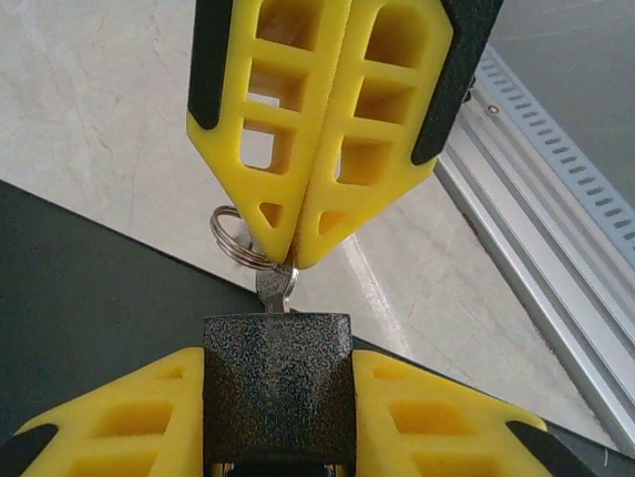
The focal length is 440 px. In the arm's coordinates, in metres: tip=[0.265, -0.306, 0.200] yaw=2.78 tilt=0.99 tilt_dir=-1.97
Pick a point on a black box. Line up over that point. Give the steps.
Black box: pixel (278, 394)
Spot straight below the gripper: (281, 376)
Error right in the picture ≈ -0.001 m
Error up in the picture ≈ -0.005 m
Picture right, in the arm's axes = (cos(yaw), sin(yaw)) = (cos(2.78), sin(2.78)) = (-0.935, 0.354)
Picture up, in the arm's axes = (-sin(yaw), cos(yaw)) = (-0.354, -0.935)
Move = error right * picture right + error up * picture up = -0.001 * (-0.935, 0.354) + (-0.005) * (-0.354, -0.935) = (0.003, 0.004) m
Goal = tip + move = (0.265, -0.306) + (0.003, 0.004) = (0.268, -0.302) m
Distance to move = sqrt(0.003^2 + 0.004^2) = 0.005 m
Already lined up (within 0.02 m)? 0.005 < 0.02, so yes
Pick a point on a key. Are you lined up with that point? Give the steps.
Key: pixel (278, 283)
Spot straight below the gripper: (281, 376)
Error right in the picture ≈ -0.001 m
Error up in the picture ≈ 0.021 m
Picture right, in the arm's axes = (cos(yaw), sin(yaw)) = (cos(2.78), sin(2.78)) = (-0.935, 0.354)
Picture up, in the arm's axes = (-sin(yaw), cos(yaw)) = (-0.354, -0.935)
Move = error right * picture right + error up * picture up = -0.001 * (-0.935, 0.354) + 0.021 * (-0.354, -0.935) = (-0.006, -0.020) m
Goal = tip + move = (0.265, -0.306) + (-0.006, -0.020) = (0.259, -0.326) m
Distance to move = sqrt((-0.006)^2 + (-0.020)^2) = 0.021 m
Lined up (within 0.02 m)? 0.021 >= 0.02, so no
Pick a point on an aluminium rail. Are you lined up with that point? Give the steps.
Aluminium rail: pixel (550, 223)
Spot straight below the gripper: (281, 376)
Error right in the picture ≈ 0.227 m
Error up in the picture ≈ 0.148 m
Picture right, in the arm's axes = (cos(yaw), sin(yaw)) = (cos(2.78), sin(2.78)) = (-0.935, 0.354)
Picture up, in the arm's axes = (-sin(yaw), cos(yaw)) = (-0.354, -0.935)
Move = error right * picture right + error up * picture up = 0.227 * (-0.935, 0.354) + 0.148 * (-0.354, -0.935) = (-0.265, -0.058) m
Goal = tip + move = (0.265, -0.306) + (-0.265, -0.058) = (0.000, -0.364) m
Distance to move = sqrt((-0.265)^2 + (-0.058)^2) = 0.271 m
Lined up (within 0.02 m)? 0.271 >= 0.02, so no
